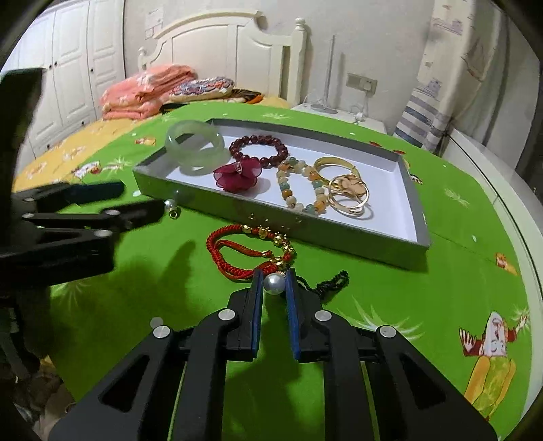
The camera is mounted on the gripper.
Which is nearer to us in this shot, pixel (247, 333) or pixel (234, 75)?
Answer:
Pixel (247, 333).
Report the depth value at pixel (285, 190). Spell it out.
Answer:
Eight inches.
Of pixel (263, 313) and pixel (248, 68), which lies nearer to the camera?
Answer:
Pixel (263, 313).
